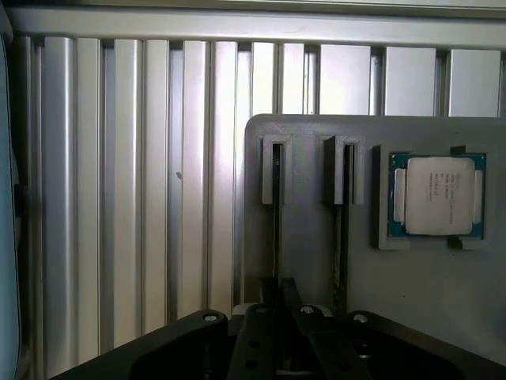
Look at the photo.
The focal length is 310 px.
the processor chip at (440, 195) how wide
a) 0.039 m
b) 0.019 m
a
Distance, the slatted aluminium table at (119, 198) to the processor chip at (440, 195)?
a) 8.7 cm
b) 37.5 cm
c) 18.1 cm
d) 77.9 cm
c
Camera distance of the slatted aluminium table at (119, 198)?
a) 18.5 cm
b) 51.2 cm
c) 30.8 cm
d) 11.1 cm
a
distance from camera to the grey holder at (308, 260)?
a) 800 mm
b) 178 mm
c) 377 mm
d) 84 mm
b
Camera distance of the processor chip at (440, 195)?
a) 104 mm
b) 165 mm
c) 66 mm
b
